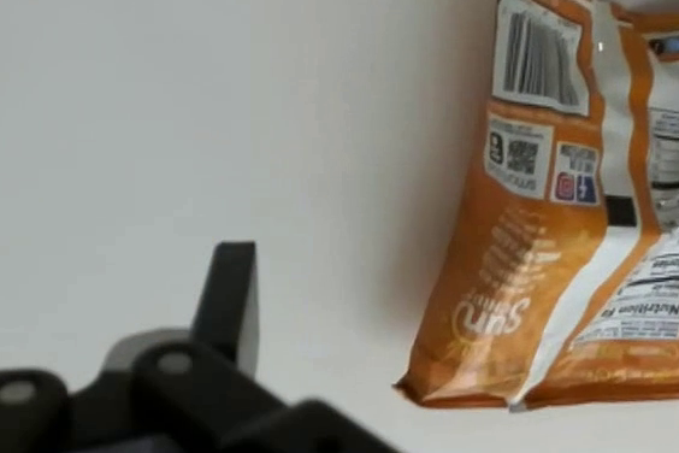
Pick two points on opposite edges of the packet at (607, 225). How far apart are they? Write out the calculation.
Real size: about 13.8 cm
Opposite edges: (563, 403), (661, 14)
Size in the image = sqrt((661 - 563)^2 + (403 - 14)^2) = 401 px
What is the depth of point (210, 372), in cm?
11.3
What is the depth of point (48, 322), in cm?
28.4
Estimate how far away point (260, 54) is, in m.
0.277
